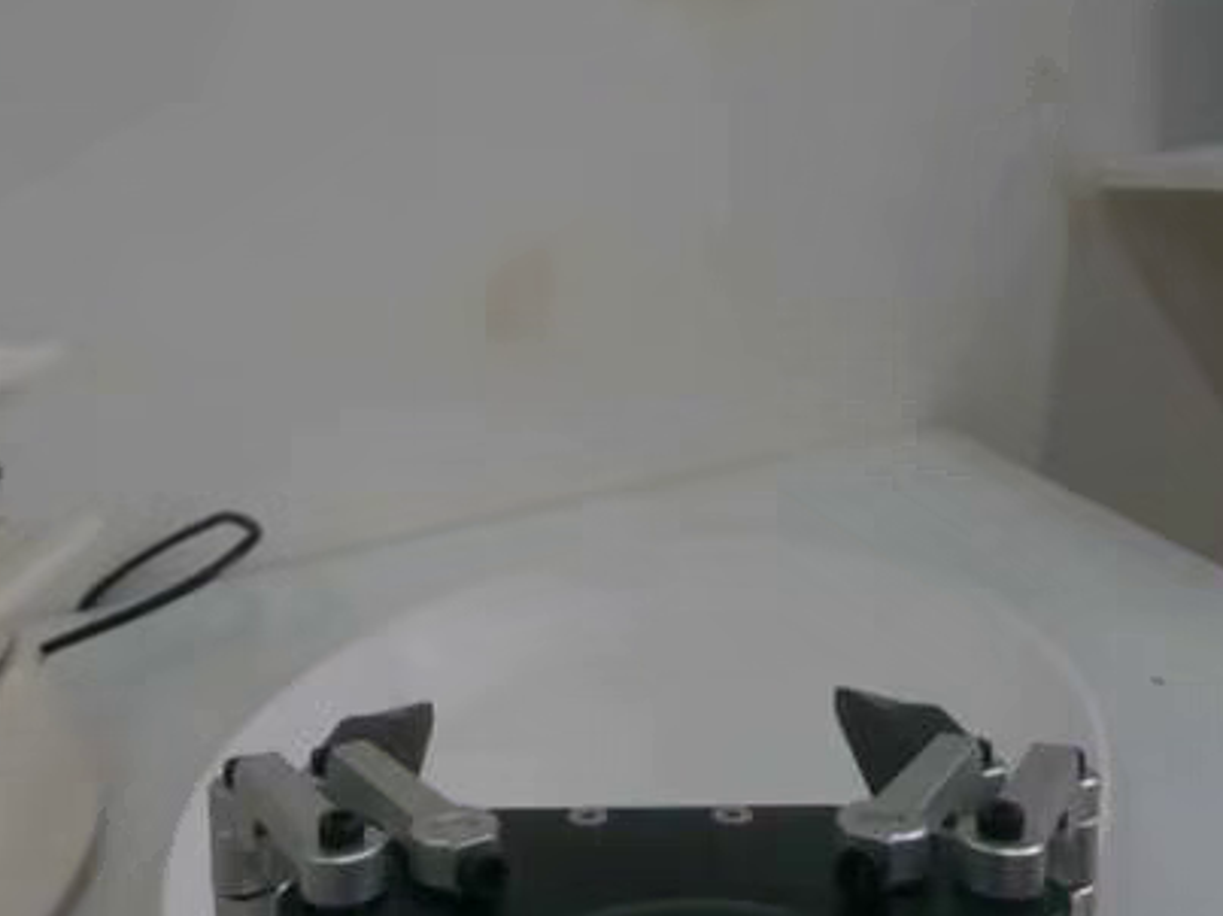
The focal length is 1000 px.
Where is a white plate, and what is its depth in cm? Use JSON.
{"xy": [626, 674], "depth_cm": 43.4}
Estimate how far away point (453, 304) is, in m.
0.624
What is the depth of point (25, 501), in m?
0.616
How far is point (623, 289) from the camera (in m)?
0.639
